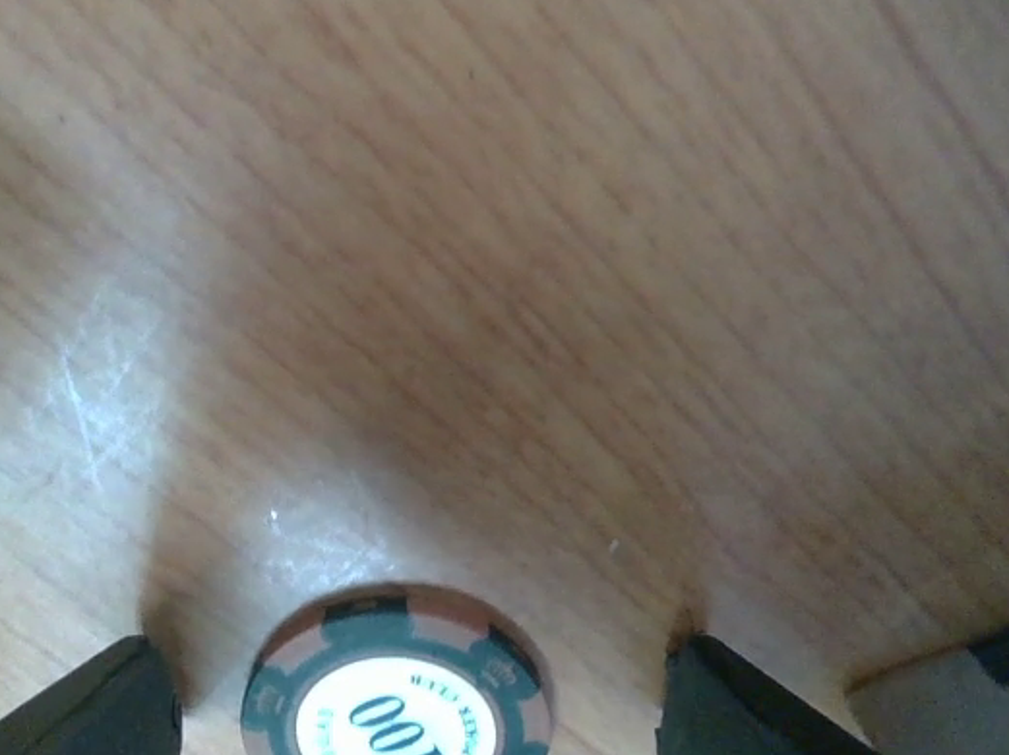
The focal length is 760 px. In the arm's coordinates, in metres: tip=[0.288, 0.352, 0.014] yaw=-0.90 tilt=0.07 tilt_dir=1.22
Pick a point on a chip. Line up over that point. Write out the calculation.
Chip: pixel (399, 715)
Spot straight below the gripper: (416, 674)
Offset right in the picture ≈ -0.002 m
Offset up in the picture ≈ -0.005 m
Picture right, in the arm's axes = (cos(yaw), sin(yaw)) = (cos(-0.90), sin(-0.90)) = (0.622, -0.783)
Picture up, in the arm's axes = (-sin(yaw), cos(yaw)) = (0.783, 0.622)
Move = offset right * picture right + offset up * picture up = -0.002 * (0.622, -0.783) + (-0.005) * (0.783, 0.622) = (-0.005, -0.002) m
Goal = tip + move = (0.288, 0.352) + (-0.005, -0.002) = (0.283, 0.350) m
Length of the move = sqrt((-0.005)^2 + (-0.002)^2) = 0.005 m
Lined up before the move (within 0.02 m)? 0.005 < 0.02, so yes
